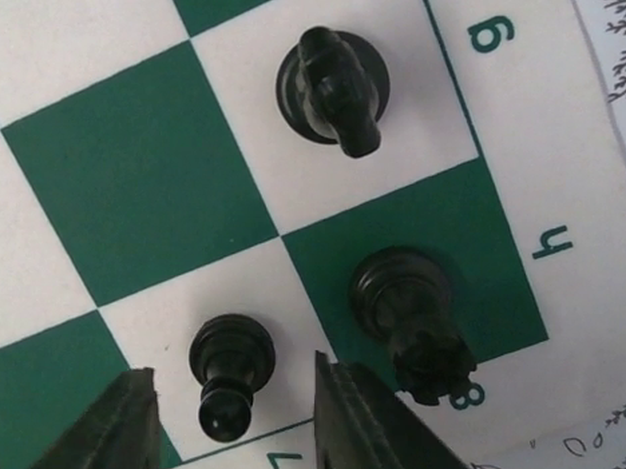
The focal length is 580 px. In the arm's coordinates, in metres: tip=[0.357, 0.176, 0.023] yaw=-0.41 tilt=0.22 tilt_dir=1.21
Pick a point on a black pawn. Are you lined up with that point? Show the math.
Black pawn: at (232, 346)
Where the gripper would land: (248, 398)
Offset right in the image ≈ -0.003 m
Offset up in the image ≈ 0.005 m
Image right, in the arm's axes = (cos(yaw), sin(yaw)) = (cos(-0.41), sin(-0.41)) = (0.917, -0.399)
Image up, in the arm's axes = (-sin(yaw), cos(yaw)) = (0.399, 0.917)
Move = offset right × image right + offset up × image up = -0.003 × (0.917, -0.399) + 0.005 × (0.399, 0.917) = (-0.001, 0.006) m
Target = tip + move = (0.357, 0.176) + (-0.001, 0.006) = (0.356, 0.182) m
Length of the move = √((-0.001)² + 0.006²) = 0.006 m
Lined up (within 0.02 m)? 0.006 < 0.02, so yes
